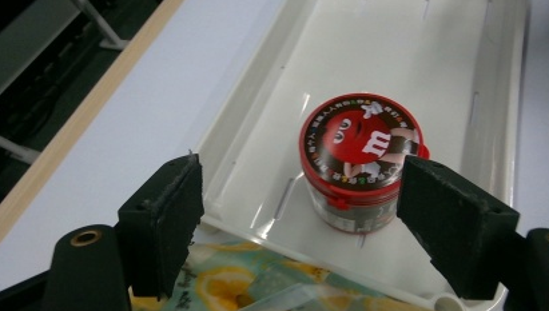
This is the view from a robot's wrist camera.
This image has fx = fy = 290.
- Camera distance of the white tray at pixel (393,55)? Answer in millimeters.
= 277
- Who's closer to the camera, the surface at (108,266) or the surface at (486,7)?
= surface at (108,266)
- What's the distance to the surface at (274,135) from the camera position? Answer in millimeters.
= 266
- Please tell me the depth of the surface at (146,131) as seen from the camera. Answer in millimeters.
= 316
